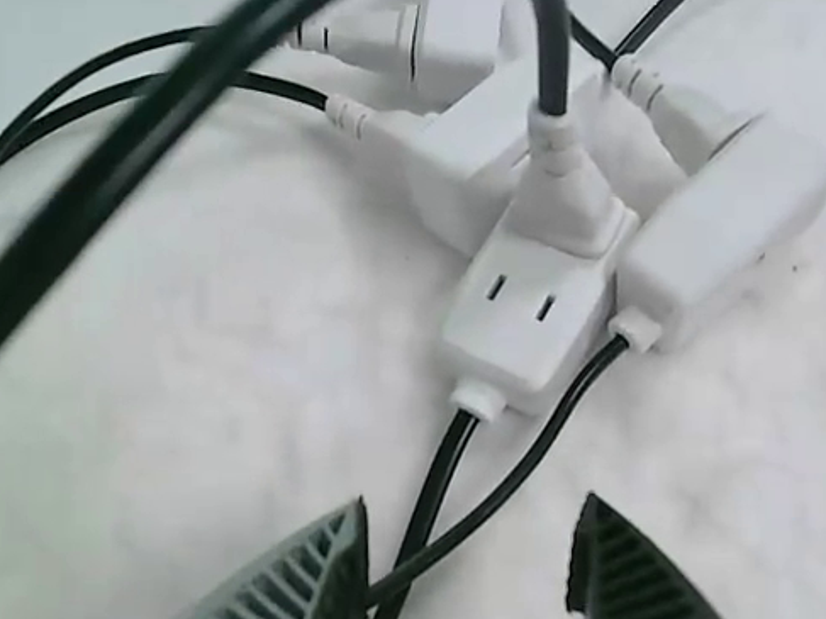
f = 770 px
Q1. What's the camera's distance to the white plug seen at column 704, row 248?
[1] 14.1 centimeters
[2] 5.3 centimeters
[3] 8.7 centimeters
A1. [1] 14.1 centimeters

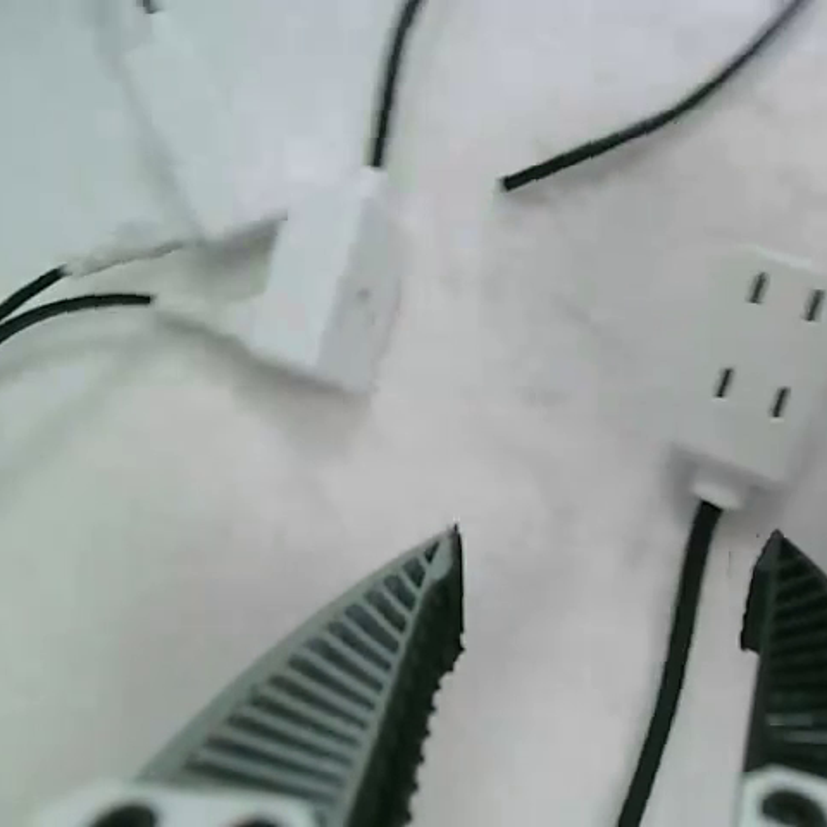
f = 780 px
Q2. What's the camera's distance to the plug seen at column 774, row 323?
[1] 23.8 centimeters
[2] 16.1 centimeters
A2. [2] 16.1 centimeters

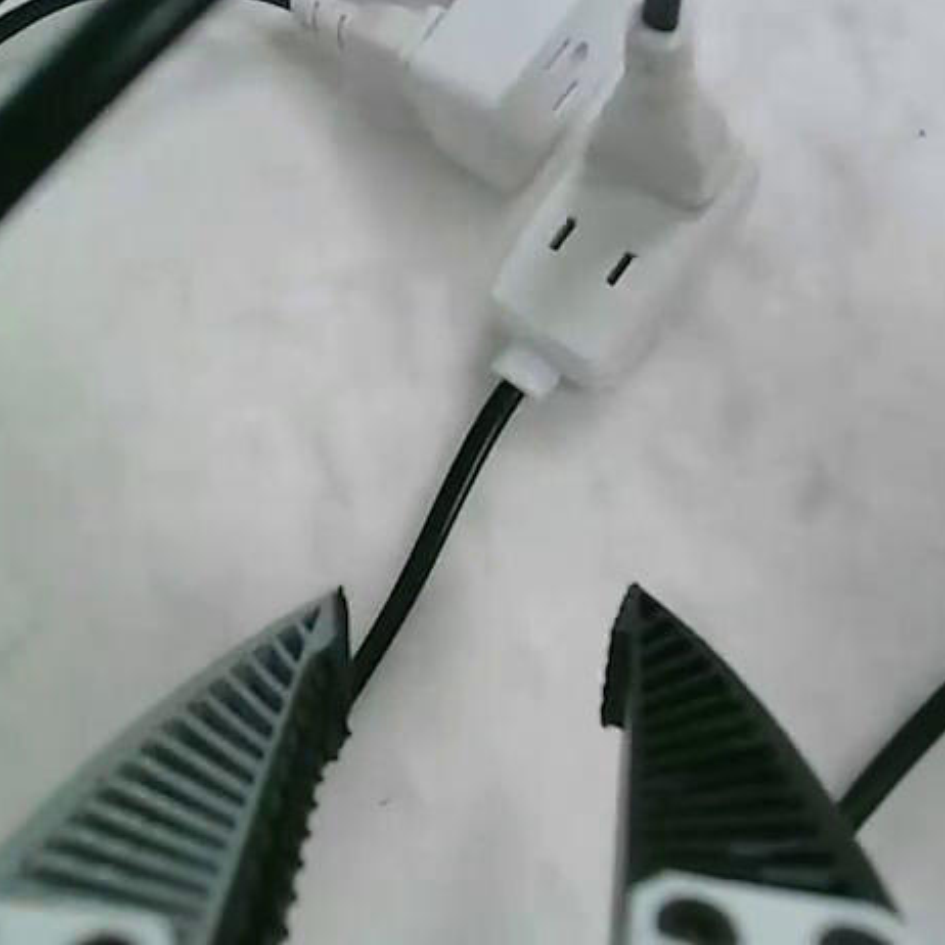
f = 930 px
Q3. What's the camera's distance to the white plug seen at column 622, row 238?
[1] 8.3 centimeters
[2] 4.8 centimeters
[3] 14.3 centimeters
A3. [3] 14.3 centimeters

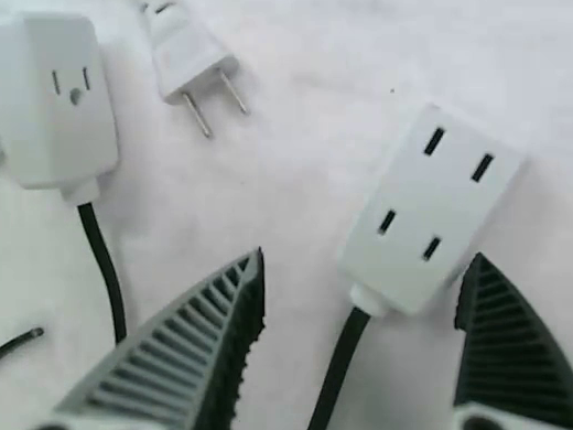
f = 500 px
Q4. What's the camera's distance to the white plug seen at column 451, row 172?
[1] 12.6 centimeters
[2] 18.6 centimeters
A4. [1] 12.6 centimeters

